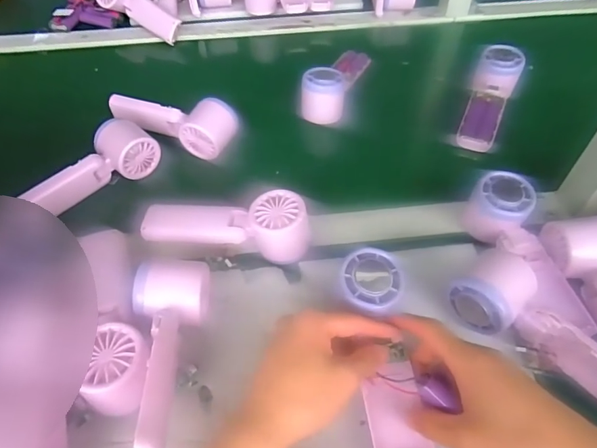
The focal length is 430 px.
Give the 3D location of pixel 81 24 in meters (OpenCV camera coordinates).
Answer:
(-0.369, -0.341, 0.732)

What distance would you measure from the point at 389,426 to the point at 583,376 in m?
0.161

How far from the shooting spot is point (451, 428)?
28.6cm

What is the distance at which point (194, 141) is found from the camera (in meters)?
0.515

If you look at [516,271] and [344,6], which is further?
[344,6]

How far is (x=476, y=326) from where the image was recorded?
36.7 centimetres

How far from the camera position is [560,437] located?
25.1 cm

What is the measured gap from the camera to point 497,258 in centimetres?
36.8

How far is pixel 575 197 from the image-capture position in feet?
1.466

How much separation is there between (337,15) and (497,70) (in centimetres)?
29.8

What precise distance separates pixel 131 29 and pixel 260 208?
0.496 metres

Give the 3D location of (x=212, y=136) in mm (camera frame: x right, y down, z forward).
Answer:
(-101, -102, 502)

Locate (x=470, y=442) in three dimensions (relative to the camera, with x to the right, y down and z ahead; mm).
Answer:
(110, 140, 276)

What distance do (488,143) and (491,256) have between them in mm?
213

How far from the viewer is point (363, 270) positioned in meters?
0.351

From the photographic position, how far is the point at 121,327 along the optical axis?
1.075ft

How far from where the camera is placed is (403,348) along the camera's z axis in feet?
1.121

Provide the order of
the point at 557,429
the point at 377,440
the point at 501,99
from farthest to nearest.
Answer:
the point at 501,99 → the point at 377,440 → the point at 557,429

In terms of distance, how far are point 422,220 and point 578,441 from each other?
0.272 metres

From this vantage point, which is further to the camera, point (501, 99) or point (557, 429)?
point (501, 99)

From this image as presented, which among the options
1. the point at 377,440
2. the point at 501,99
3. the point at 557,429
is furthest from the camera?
the point at 501,99

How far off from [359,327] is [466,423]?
0.094m

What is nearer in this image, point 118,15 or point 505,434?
point 505,434
